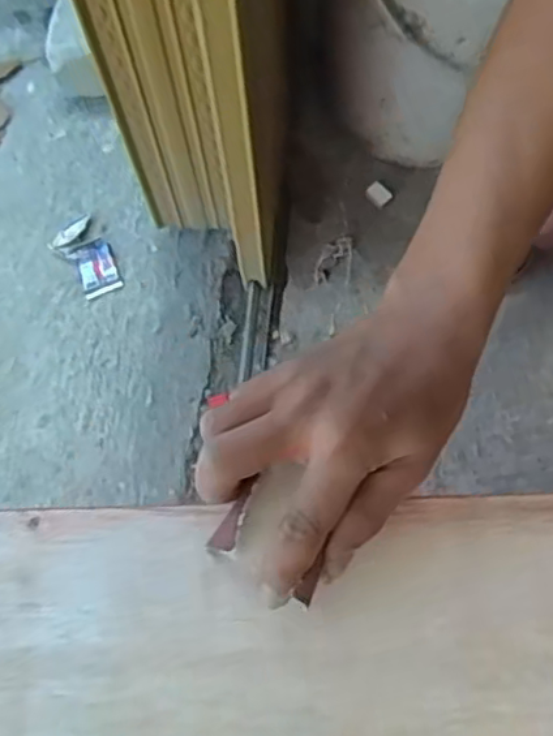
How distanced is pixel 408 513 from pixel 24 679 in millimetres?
197

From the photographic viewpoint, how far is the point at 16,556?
38.0 centimetres

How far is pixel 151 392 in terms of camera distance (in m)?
0.91

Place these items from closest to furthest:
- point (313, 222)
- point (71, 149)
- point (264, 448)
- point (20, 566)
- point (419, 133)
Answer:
point (264, 448) → point (20, 566) → point (419, 133) → point (313, 222) → point (71, 149)

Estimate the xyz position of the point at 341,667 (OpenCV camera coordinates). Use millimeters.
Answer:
(32, 142, 358)

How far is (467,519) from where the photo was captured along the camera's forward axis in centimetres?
38.0

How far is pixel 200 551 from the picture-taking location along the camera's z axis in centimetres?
38.0

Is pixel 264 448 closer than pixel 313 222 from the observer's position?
Yes

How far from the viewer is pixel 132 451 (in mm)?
890

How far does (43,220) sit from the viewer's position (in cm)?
103.8

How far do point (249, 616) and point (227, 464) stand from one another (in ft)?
0.27

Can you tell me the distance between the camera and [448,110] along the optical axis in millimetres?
819

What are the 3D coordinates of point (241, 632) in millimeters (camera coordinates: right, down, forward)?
(-16, 127, 368)

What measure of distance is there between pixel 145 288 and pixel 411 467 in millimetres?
671

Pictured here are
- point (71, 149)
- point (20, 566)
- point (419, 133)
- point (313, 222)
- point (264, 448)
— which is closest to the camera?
point (264, 448)

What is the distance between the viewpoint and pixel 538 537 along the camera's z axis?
14.78 inches

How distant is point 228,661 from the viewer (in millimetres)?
364

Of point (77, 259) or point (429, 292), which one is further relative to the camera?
point (77, 259)

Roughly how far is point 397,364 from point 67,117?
90.4 cm

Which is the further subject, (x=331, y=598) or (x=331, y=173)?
(x=331, y=173)

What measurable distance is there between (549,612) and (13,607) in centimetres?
26.1

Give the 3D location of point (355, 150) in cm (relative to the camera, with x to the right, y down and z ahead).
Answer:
(10.7, -29.4, 96.3)

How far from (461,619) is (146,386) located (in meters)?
0.61
